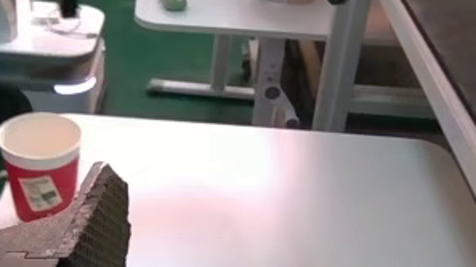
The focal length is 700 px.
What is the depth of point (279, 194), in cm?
90.1
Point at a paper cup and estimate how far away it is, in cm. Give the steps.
Pixel: (37, 160)
Edge pixels: (6, 173), (79, 153)
Span in pixels = sqrt((79 - 6)**2 + (173 - 153)**2) = 76 px
Actual span ~ 7.7 cm
Distance from the camera = focal length * actual span / span in pixels = 700 * 7.7 / 76 = 70.9 cm
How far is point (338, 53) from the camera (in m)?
1.300
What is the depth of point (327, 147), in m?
1.010
